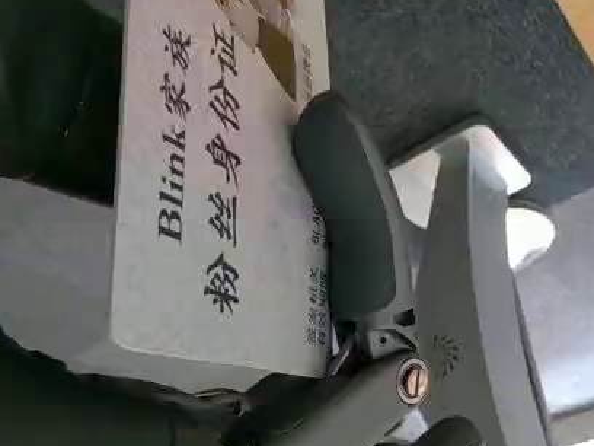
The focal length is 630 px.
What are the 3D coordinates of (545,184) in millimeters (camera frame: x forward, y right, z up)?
(1552, 633, 99)

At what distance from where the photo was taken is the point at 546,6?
1137 mm

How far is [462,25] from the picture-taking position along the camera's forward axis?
3.841 feet

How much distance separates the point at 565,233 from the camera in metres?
1.729

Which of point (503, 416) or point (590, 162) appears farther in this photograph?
point (590, 162)

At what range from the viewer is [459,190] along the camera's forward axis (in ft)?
4.404

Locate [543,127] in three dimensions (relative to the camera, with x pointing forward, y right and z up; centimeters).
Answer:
(139.2, 56.1, 21.7)

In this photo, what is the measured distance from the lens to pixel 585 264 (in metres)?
1.869

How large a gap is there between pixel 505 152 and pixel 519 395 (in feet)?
1.838

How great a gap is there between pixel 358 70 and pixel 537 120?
431 millimetres

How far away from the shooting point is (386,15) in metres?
1.158

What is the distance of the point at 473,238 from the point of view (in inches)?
50.37

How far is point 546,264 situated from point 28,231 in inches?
58.03

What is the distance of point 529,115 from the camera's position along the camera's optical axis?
135.9 centimetres

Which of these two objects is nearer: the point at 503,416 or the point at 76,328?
the point at 503,416

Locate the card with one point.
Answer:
(213, 163)

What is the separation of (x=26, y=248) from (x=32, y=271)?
11.5 cm
